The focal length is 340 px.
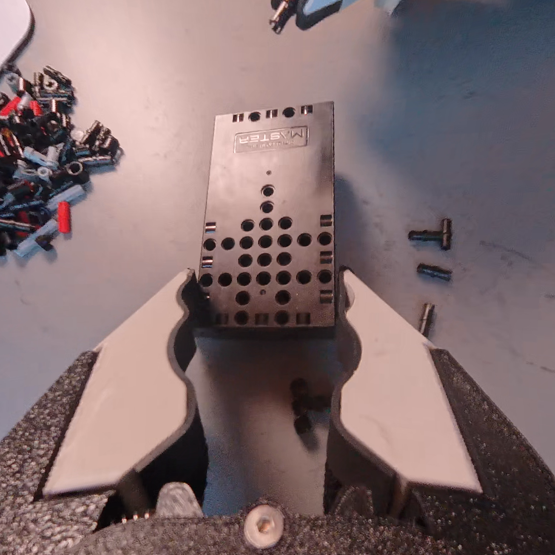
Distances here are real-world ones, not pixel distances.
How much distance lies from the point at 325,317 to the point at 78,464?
9.0 cm

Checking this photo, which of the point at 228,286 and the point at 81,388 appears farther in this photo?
the point at 228,286

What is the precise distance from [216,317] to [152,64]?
0.166 m

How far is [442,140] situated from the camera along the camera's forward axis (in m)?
0.202

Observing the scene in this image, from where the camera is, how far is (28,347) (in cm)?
15.3

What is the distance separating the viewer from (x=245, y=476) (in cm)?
13.9

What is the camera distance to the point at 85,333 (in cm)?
15.6

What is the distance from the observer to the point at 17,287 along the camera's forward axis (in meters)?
0.162

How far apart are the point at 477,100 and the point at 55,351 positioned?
26.4 centimetres

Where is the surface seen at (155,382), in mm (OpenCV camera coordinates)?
(-30, 26, 80)

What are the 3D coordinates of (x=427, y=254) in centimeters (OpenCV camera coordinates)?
(7.7, -1.0, 17.9)

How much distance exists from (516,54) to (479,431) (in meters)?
0.250

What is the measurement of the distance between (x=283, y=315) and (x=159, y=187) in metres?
0.102

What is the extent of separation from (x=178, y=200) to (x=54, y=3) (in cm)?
15.7

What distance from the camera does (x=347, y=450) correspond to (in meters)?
0.069

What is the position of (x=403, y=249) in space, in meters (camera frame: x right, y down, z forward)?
(0.065, -0.013, 0.179)

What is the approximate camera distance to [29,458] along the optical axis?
62 mm

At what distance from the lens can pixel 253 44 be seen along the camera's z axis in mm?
220

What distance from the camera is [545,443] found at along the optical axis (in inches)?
5.87
